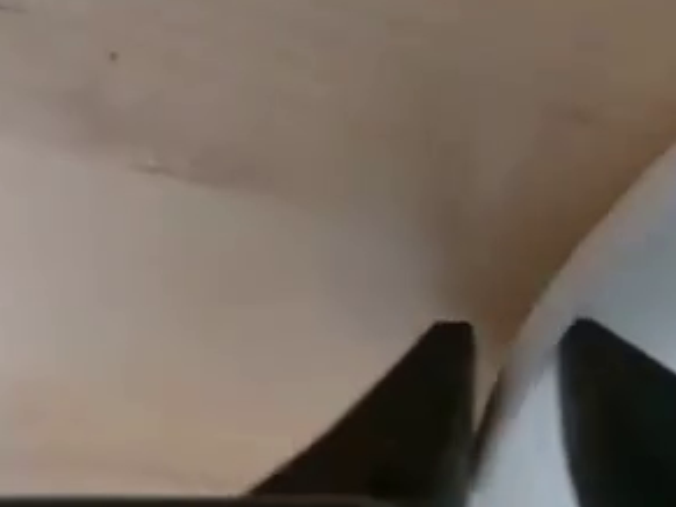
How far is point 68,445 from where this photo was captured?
0.458ft

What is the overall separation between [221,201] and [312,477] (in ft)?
0.157

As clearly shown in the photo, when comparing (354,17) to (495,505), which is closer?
(354,17)

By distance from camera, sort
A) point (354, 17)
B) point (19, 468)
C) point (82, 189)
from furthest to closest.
point (19, 468)
point (82, 189)
point (354, 17)

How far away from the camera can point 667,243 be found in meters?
0.088

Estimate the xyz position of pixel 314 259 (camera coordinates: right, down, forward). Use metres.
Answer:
(-0.003, 0.001, 0.105)

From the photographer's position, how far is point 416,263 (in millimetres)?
103

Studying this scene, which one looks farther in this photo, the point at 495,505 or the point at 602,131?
the point at 495,505

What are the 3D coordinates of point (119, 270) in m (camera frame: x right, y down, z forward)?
(-0.030, 0.002, 0.112)

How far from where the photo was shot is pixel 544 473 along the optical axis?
0.108 m

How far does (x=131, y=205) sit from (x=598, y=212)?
6.1 cm

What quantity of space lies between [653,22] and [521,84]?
16 mm

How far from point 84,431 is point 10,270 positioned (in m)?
0.034

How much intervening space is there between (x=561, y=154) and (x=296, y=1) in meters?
0.036

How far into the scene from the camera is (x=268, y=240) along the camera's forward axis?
4.12 inches

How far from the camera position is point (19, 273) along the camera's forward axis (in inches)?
4.56

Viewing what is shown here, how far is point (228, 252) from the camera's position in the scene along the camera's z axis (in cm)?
10.7

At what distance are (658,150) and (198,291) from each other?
66 millimetres

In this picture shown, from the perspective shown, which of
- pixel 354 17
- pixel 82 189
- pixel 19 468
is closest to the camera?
pixel 354 17

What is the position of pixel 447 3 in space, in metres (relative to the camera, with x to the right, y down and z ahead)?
(0.012, -0.027, 0.081)

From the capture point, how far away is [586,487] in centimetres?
9.5

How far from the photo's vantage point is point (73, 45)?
3.62 inches
